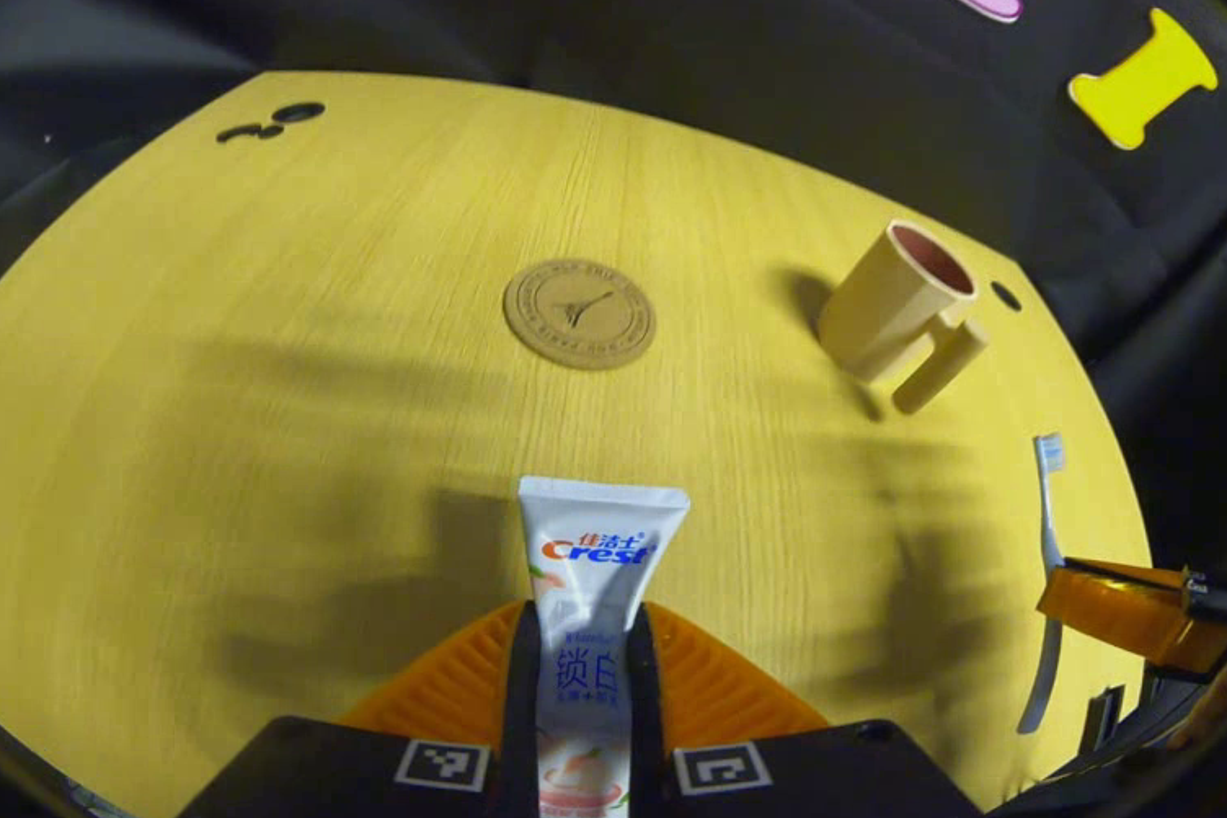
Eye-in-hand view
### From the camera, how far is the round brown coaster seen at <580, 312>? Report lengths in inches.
The depth is 11.9 inches.

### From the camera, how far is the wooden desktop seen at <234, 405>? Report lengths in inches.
The depth is 8.2 inches.

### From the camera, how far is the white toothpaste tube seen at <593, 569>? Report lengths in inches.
The depth is 4.9 inches.

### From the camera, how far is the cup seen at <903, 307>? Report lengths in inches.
The depth is 10.9 inches.

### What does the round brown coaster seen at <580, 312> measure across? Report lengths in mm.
Roughly 90 millimetres.

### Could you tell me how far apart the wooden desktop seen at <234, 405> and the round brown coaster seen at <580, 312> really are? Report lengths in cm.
I get 19.8 centimetres.

